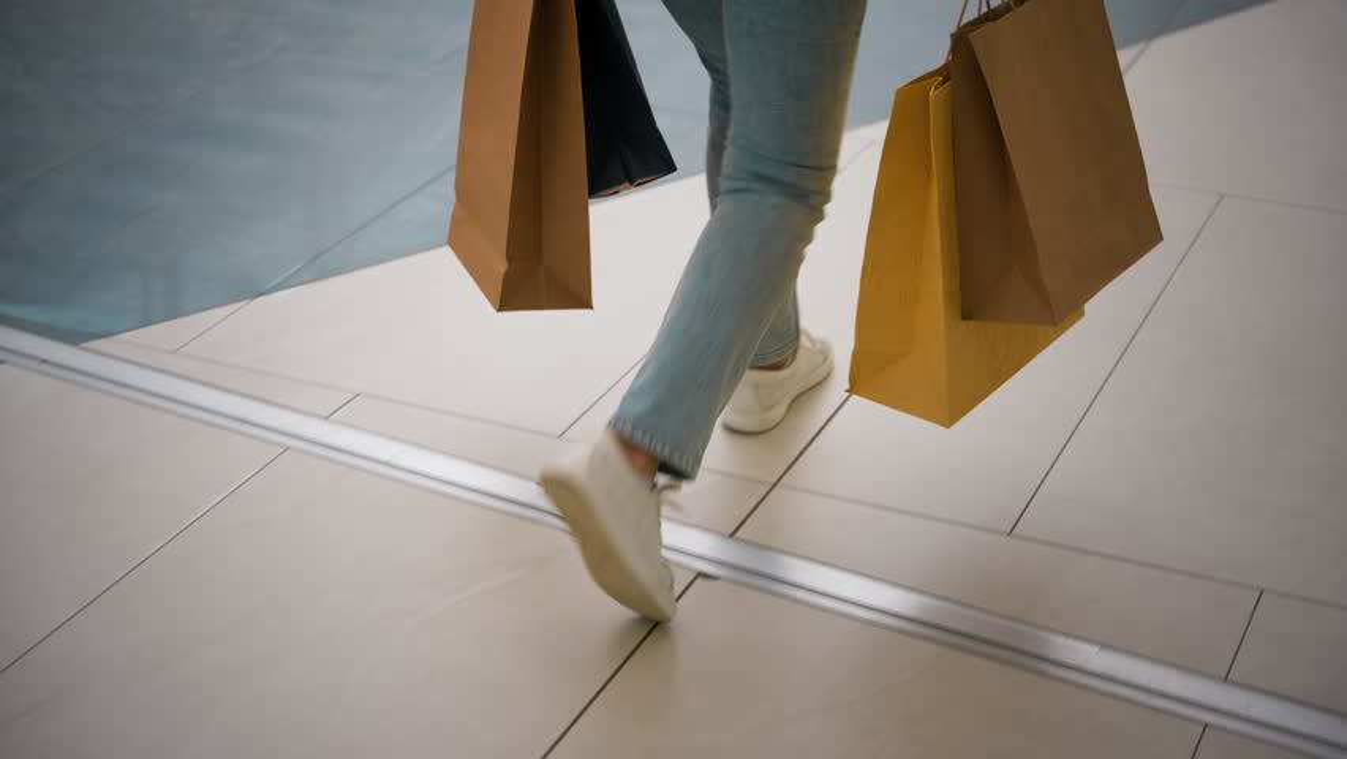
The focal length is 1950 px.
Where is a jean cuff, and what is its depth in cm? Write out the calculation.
Position in the image: (658, 449)
Edge pixels: (611, 421), (696, 476)
Size in the image = √((696 - 611)² + (476 - 421)²) = 101 px
True size ≈ 11.5 cm
Depth = focal length × true size / size in the image = 1950 × 11.5 / 101 = 222.0 cm
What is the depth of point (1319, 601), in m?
2.339
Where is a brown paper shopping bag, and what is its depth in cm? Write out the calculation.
Position in the image: (925, 279)
Edge pixels: (906, 86), (941, 424)
Size in the image = √((941 - 906)² + (424 - 86)²) = 340 px
True size ≈ 40.3 cm
Depth = focal length × true size / size in the image = 1950 × 40.3 / 340 = 231.1 cm
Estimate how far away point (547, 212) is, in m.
2.514
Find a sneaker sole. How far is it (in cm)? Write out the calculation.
Position in the image: (603, 549)
Edge pixels: (544, 472), (655, 620)
Size in the image = √((655 - 544)² + (620 - 472)²) = 185 px
True size ≈ 21.3 cm
Depth = focal length × true size / size in the image = 1950 × 21.3 / 185 = 224.5 cm
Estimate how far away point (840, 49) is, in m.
2.141
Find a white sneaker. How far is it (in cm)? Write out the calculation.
Position in the image: (615, 525)
Edge pixels: (581, 451), (661, 620)
Size in the image = √((661 - 581)² + (620 - 451)²) = 187 px
True size ≈ 21.2 cm
Depth = focal length × true size / size in the image = 1950 × 21.2 / 187 = 221.1 cm
